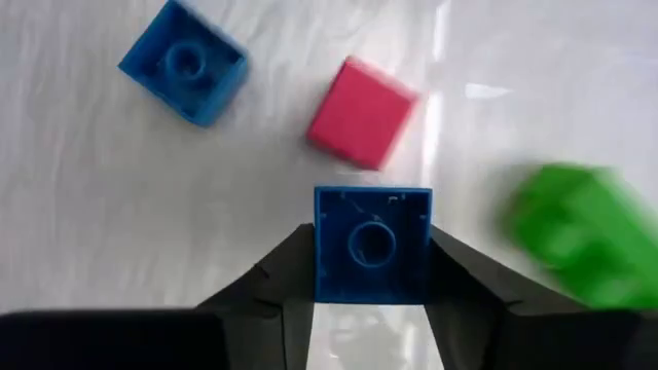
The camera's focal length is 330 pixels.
What's the depth of point (352, 174) in this frame in millimeters?
around 145 millimeters
Give the depth of point (266, 175) relative to the camera. Answer in millimeters.
around 142 millimeters
Point (345, 38) and point (214, 318): which one is nearer to the camera?
point (214, 318)
Compute the depth of point (395, 51) in camera coordinates. Answer in millimeters.
around 144 millimeters
Work out how far point (207, 278) is from the camera's viewpoint. Answer in millimeters.
around 142 millimeters
What's the depth of point (482, 355) in this frame in millimeters?
around 65 millimeters
Judging from the image, how far is point (207, 278) from point (395, 51) in millimeters?
around 127 millimeters
